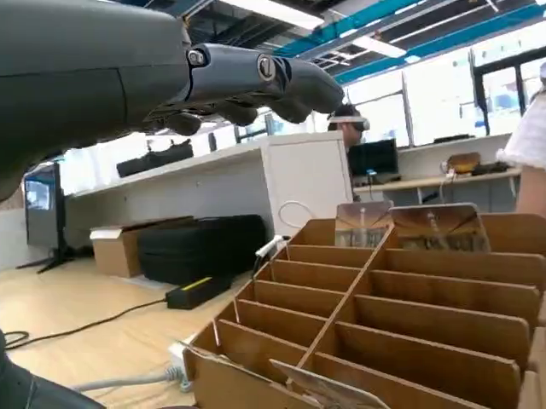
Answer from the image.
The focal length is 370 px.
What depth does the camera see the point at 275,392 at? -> ~8.1 inches
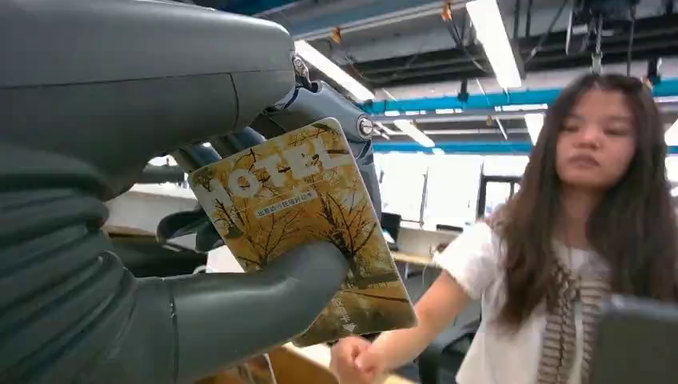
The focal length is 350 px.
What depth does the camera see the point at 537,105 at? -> ~127.2 inches
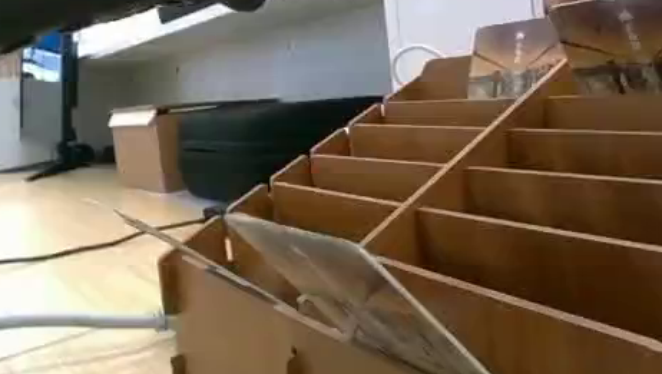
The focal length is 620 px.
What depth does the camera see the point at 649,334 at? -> ~5.7 inches
